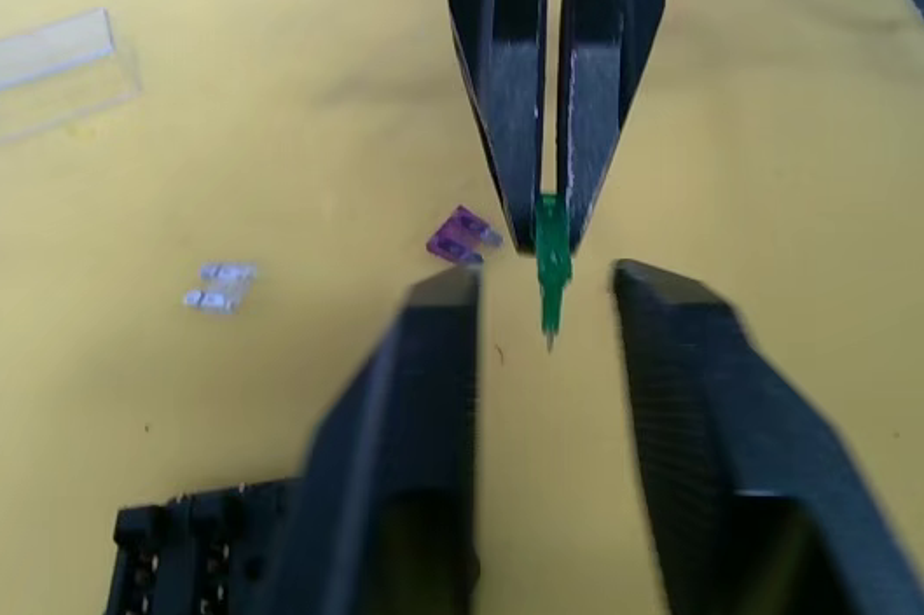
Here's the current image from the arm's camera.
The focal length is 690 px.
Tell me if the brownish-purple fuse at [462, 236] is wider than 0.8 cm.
yep
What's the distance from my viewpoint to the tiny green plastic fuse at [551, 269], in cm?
10.1 cm
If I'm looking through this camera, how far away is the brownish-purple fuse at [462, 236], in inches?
8.7 in
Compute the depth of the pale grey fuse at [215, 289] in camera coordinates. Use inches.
8.6 in
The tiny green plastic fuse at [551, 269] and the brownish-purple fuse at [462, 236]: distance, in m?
0.121 m
